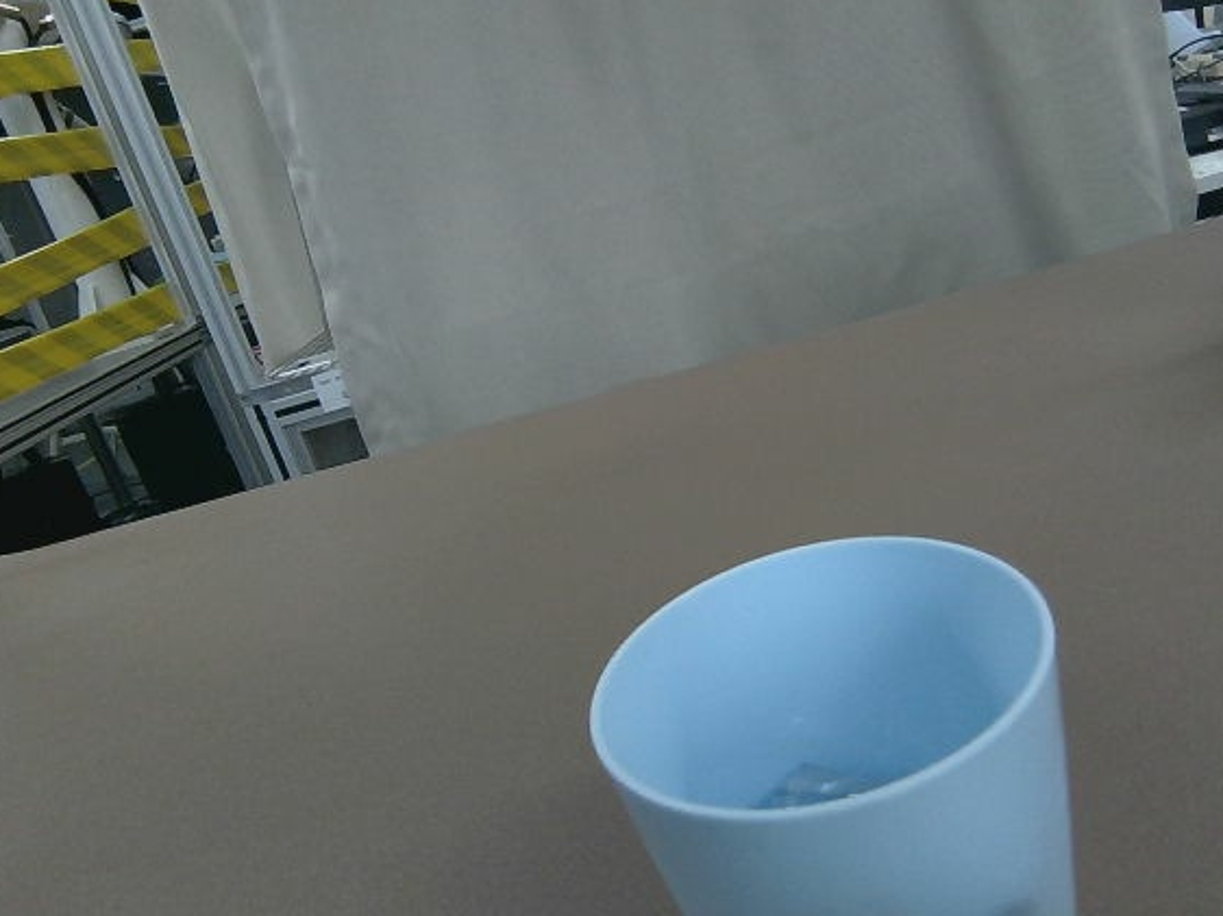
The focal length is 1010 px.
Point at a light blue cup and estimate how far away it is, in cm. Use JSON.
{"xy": [828, 732], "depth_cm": 21.6}
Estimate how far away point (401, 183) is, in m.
1.208
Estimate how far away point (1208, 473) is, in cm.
35.2
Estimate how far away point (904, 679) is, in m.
0.209
